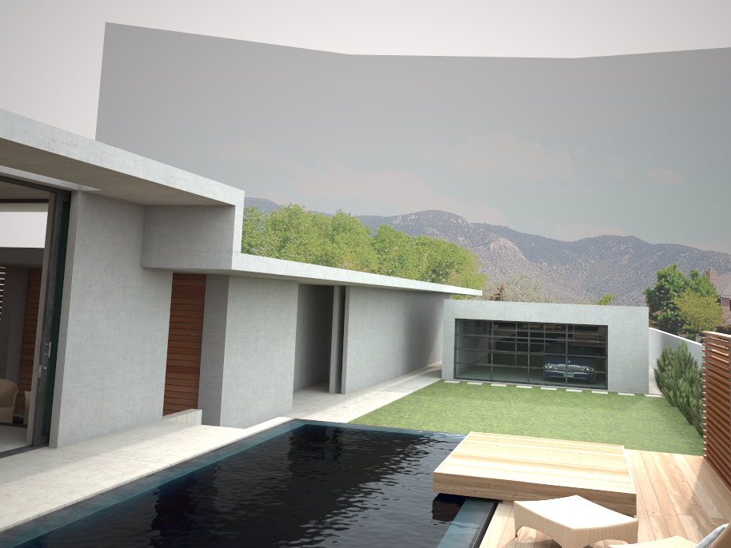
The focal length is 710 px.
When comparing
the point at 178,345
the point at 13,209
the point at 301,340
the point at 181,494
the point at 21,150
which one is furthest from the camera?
the point at 301,340

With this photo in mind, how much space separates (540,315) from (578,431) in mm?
9178

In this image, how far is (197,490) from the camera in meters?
7.51

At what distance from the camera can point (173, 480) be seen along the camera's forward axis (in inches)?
308

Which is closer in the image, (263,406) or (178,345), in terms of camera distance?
(178,345)

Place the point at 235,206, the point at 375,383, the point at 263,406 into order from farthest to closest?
the point at 375,383, the point at 263,406, the point at 235,206

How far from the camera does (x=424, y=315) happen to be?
2904 cm

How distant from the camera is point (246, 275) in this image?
13601 millimetres

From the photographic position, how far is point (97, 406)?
982cm

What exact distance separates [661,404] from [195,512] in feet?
55.8

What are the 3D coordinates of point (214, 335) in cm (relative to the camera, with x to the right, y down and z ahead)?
(-277, 112, 1321)

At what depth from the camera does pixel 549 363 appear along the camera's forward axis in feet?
79.1

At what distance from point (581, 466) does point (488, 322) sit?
16.8 metres

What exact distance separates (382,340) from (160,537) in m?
17.3

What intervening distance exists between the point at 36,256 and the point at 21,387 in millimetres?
4881

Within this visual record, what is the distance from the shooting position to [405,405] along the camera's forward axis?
18.2 meters

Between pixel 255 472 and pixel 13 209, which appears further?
pixel 13 209

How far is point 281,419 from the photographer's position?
11.8 metres

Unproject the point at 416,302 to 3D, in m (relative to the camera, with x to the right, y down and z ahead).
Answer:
(1.98, 1.09, 27.61)

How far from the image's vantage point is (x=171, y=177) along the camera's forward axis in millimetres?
8567

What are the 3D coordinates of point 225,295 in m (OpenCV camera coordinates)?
(-2.59, 0.38, 13.18)

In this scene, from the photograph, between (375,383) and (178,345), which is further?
(375,383)

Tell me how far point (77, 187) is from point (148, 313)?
7.94ft
